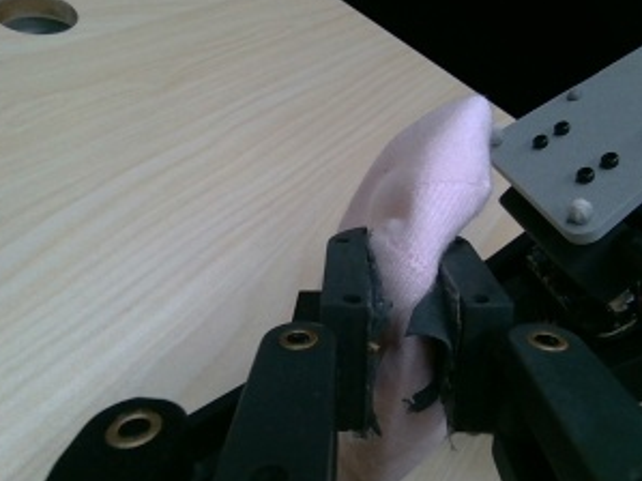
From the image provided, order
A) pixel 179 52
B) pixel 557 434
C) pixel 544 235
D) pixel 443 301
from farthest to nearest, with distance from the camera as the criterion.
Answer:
pixel 179 52 > pixel 544 235 > pixel 443 301 > pixel 557 434

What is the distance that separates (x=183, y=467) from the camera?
0.204ft

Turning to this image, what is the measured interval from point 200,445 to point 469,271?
0.186 ft

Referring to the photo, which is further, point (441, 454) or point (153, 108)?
point (153, 108)

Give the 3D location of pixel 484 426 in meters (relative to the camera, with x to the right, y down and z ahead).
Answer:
(0.029, 0.033, 0.082)

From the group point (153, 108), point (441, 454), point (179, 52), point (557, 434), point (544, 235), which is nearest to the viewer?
point (557, 434)

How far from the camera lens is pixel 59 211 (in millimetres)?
242

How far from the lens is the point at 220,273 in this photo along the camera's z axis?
0.797 feet

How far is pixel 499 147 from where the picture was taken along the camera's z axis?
5.94 inches

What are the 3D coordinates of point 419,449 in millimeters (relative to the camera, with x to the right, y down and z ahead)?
(21, 45, 99)

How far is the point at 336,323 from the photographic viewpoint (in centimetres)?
8.0

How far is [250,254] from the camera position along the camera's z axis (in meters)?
0.255

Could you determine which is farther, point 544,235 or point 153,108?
point 153,108

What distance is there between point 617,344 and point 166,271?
0.641 ft

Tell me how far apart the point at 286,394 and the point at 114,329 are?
6.88 inches

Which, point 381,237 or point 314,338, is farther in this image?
point 381,237

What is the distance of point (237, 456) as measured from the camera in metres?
0.053

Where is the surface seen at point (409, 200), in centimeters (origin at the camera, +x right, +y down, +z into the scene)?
(2.0, -0.9, 10.6)

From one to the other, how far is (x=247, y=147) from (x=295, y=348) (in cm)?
24.8

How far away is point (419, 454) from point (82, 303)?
174 mm

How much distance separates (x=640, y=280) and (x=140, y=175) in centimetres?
24.4

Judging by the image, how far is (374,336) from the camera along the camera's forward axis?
8.8cm

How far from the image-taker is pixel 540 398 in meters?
0.061
